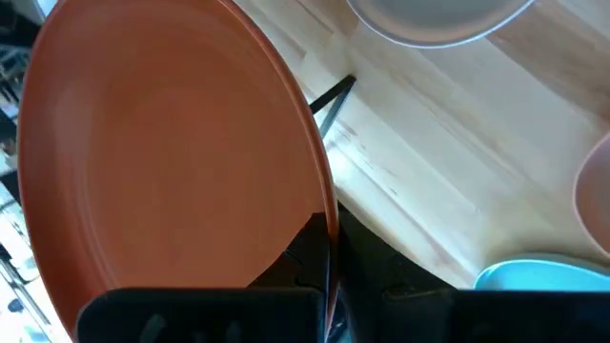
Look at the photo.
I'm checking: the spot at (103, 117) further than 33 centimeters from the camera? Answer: no
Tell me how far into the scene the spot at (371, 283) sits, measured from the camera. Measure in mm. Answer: 65 millimeters
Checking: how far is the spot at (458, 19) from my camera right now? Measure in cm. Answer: 24.7 centimeters
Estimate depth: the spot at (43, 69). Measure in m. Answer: 0.155 meters
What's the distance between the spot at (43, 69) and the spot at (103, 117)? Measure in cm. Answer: 3.4 centimeters
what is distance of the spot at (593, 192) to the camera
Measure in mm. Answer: 245 millimeters
